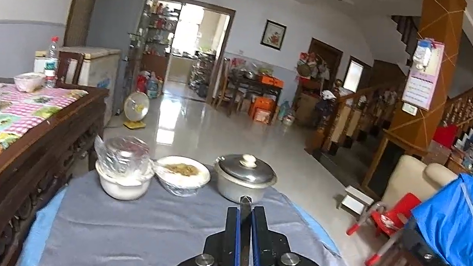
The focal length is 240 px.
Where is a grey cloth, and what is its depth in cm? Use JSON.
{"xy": [119, 247], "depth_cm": 46.7}
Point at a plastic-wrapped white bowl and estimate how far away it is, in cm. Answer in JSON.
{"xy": [123, 174], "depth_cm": 57.8}
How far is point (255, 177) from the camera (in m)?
0.761
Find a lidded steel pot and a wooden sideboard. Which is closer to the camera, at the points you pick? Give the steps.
Lidded steel pot: pixel (245, 178), depth ~ 75.0 cm
Wooden sideboard: pixel (57, 125), depth ~ 49.8 cm
Comparison: 49.8 < 75.0
Closer to the camera: wooden sideboard
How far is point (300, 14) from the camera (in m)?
4.454
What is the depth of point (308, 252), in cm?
63.4
